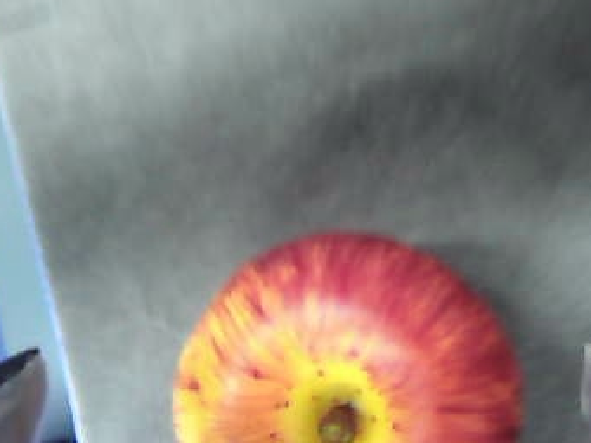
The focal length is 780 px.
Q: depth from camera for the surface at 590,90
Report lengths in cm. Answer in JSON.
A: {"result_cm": 22.4}
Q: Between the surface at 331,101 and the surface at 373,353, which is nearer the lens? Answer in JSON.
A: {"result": "surface at 373,353"}
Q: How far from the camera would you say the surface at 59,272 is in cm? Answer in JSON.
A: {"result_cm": 23.6}
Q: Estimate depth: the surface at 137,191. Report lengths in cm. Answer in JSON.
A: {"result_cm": 23.8}
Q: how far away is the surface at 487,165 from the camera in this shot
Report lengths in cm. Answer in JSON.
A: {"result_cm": 22.3}
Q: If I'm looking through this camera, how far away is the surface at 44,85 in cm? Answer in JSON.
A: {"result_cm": 25.2}
